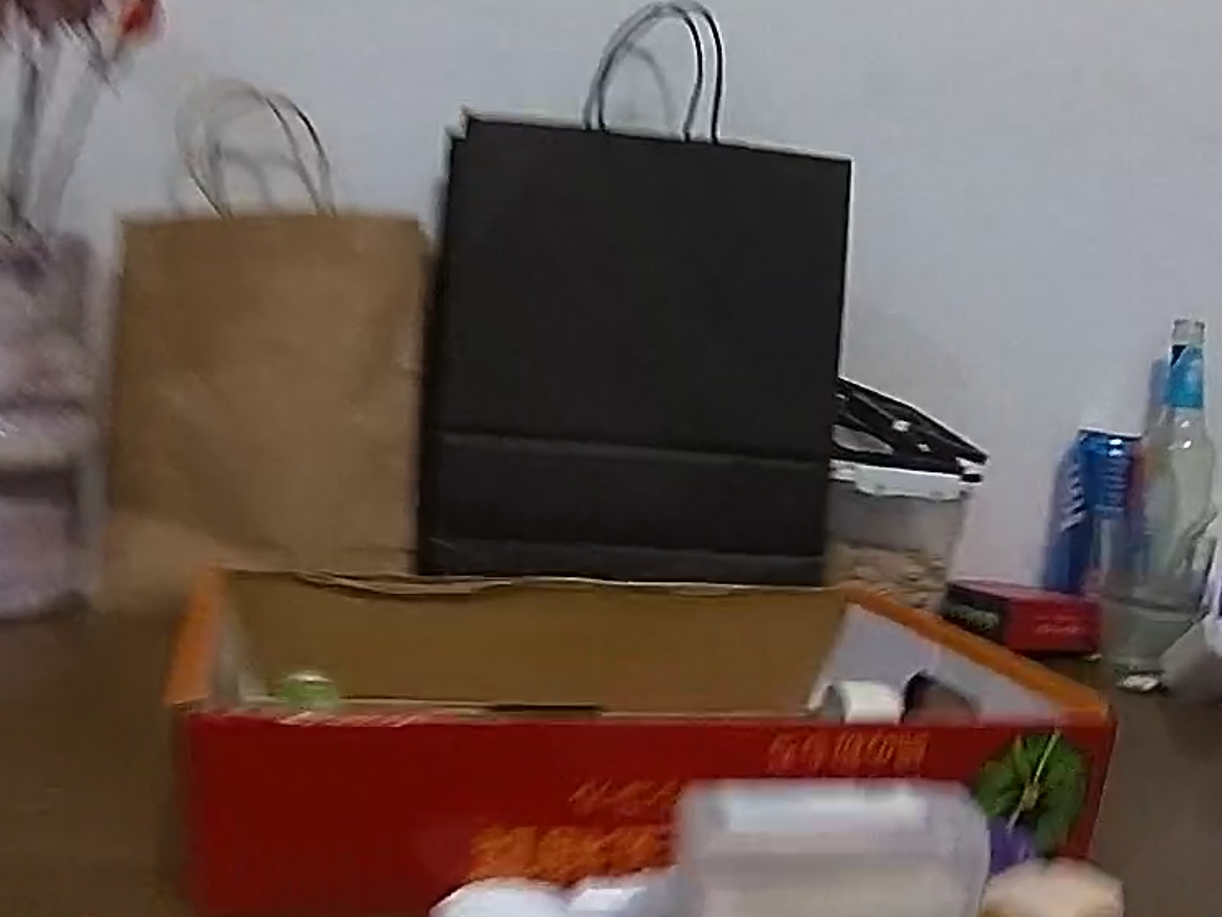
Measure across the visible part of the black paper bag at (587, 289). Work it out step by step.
True size ≈ 25.3 cm
Edge pixels: (437, 281), (842, 305)
Apparent size = sqrt((842 - 437)^2 + (305 - 281)^2) = 406 px
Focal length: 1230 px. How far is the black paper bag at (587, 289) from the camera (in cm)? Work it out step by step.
Distance = focal length * true size / apparent size = 1230 * 25.3 / 406 = 76.6 cm
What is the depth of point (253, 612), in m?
0.560
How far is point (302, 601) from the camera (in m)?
0.565
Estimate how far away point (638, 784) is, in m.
0.374
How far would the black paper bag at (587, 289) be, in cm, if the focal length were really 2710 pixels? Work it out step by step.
Distance = focal length * true size / apparent size = 2710 * 25.3 / 406 = 168.9 cm
